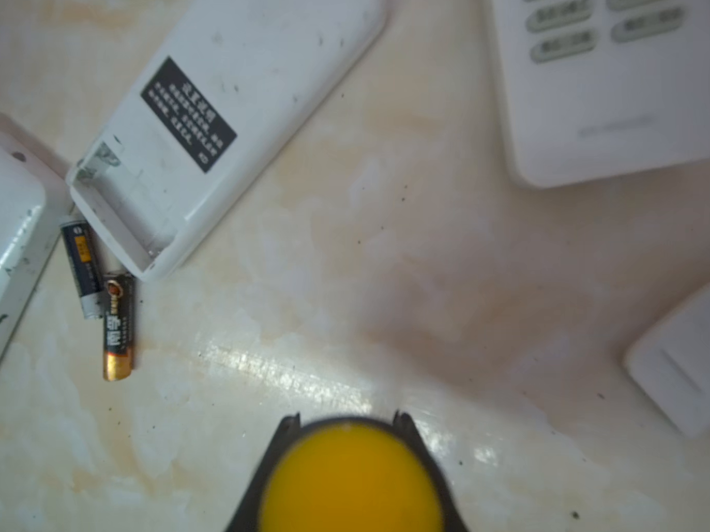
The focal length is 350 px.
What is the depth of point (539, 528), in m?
0.124
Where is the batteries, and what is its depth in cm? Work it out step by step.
Position in the image: (119, 326)
Edge pixels: (117, 380), (120, 273)
Apparent span = √((120 - 117)² + (380 - 273)²) = 107 px
Physical span ≈ 4.3 cm
Depth = focal length · physical span / apparent span = 350 · 4.3 / 107 = 14.1 cm
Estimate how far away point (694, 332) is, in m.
0.108
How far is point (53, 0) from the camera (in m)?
0.150
